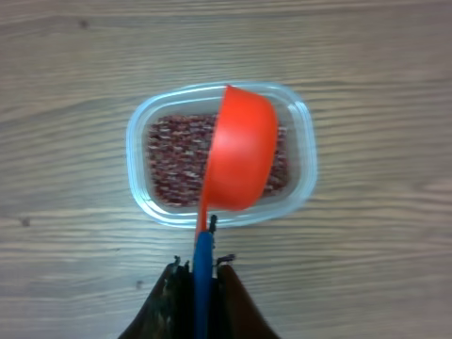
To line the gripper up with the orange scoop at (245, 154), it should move 1.5 centimetres to the right and 2.3 centimetres up.
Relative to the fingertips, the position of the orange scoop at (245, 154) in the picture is higher.
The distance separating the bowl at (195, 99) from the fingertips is 20.1 centimetres.
